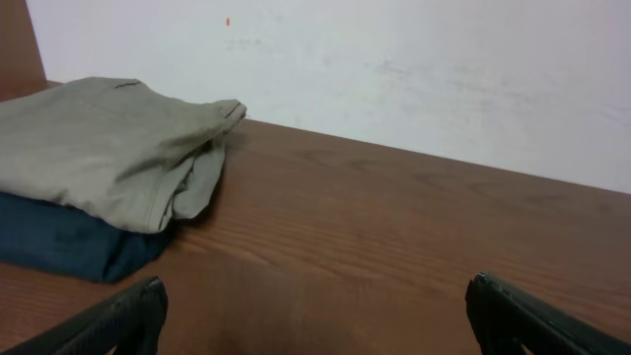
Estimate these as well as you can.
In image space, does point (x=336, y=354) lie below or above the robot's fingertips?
below
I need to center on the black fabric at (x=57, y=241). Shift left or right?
left
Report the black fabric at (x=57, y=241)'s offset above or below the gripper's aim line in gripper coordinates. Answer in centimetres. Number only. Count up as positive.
-9
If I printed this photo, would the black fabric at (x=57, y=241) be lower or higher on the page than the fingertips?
higher
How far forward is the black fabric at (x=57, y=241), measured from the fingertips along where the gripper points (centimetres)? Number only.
14
